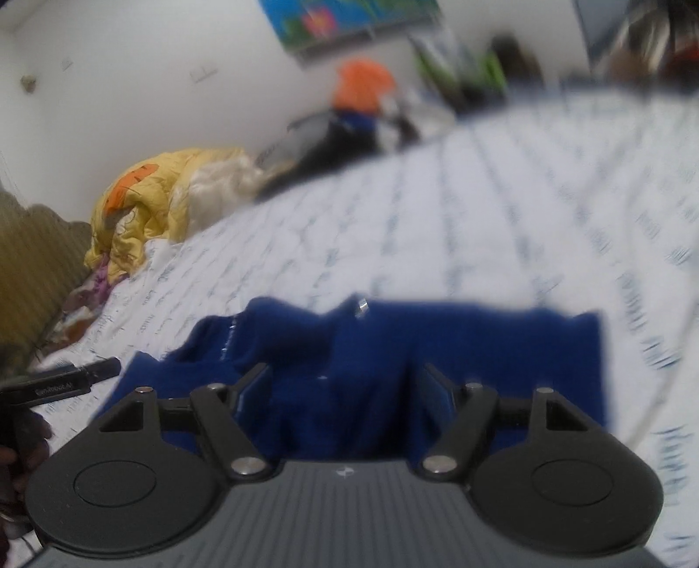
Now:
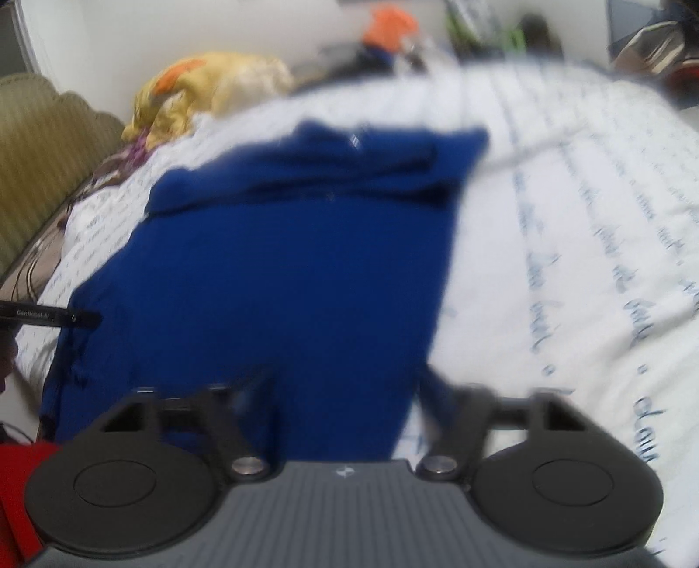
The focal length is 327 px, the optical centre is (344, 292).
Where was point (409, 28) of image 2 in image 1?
[382, 81]
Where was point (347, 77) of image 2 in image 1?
[322, 165]
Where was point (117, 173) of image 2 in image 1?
[84, 311]
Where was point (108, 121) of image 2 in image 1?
[82, 232]
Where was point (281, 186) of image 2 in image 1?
hidden
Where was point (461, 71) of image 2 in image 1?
[467, 131]
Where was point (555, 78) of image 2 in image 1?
[588, 119]
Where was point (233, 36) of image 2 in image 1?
[197, 122]
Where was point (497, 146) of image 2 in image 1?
[618, 345]
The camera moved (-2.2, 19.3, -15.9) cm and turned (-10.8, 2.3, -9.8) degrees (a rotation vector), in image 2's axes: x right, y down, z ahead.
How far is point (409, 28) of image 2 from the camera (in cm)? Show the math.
In image 1: (382, 81)
Lens distortion: too large to triangulate
Depth ≈ 116.3 cm
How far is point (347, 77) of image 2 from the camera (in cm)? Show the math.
In image 1: (322, 165)
Lens distortion: too large to triangulate
Depth ≈ 76.1 cm
